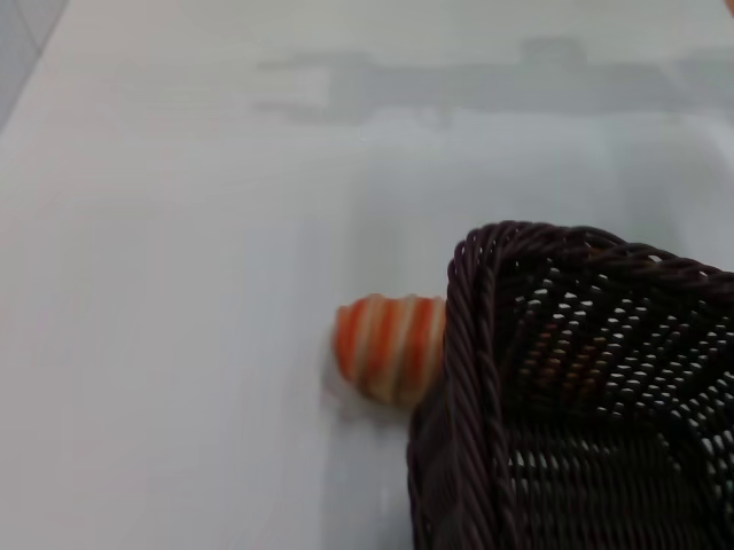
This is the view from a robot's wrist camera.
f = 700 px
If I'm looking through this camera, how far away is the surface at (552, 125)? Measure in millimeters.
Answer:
595 mm
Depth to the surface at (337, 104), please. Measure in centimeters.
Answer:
61.6 cm
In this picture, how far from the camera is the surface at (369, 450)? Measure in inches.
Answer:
16.1 in
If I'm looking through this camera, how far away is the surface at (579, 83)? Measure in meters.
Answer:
0.629 m
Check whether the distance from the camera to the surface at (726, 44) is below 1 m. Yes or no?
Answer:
Yes
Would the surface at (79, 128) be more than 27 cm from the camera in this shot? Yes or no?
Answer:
Yes
